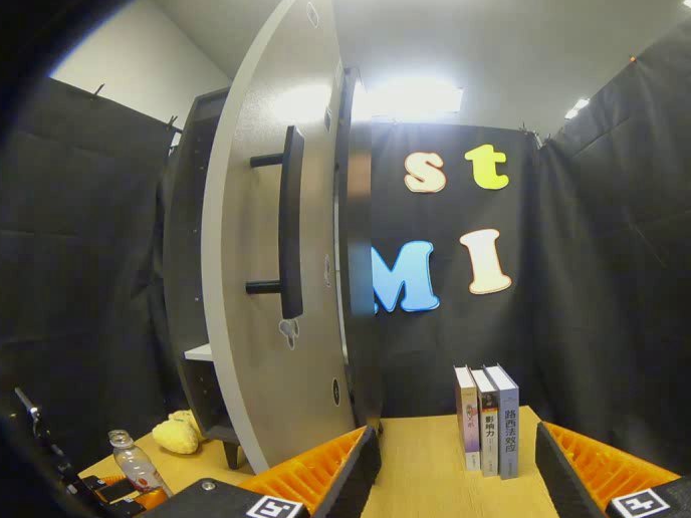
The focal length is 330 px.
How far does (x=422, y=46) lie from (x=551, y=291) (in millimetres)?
2354

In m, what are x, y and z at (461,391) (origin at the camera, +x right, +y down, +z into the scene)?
(0.202, 0.279, 0.516)

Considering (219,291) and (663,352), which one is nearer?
(219,291)

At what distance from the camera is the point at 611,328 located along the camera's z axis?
700 mm

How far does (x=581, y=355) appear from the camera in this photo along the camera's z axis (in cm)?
78.7

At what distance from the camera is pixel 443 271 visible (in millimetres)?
1172

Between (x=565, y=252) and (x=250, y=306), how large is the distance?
1.14 metres

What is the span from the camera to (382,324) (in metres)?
1.17

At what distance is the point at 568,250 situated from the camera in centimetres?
95.1

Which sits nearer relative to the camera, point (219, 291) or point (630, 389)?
point (219, 291)

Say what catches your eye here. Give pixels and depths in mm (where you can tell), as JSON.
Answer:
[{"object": "door", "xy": [261, 247], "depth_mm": 242}, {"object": "bottle", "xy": [134, 464]}]

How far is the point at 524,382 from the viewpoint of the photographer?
966 mm

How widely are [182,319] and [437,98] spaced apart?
9.909 ft

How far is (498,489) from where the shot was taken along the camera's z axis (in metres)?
0.42

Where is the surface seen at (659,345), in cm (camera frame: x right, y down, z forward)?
(75.9, 24.2, 47.8)

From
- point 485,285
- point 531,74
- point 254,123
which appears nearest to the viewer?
point 254,123

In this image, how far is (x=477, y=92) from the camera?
247.1 cm

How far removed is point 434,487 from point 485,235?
103.3cm
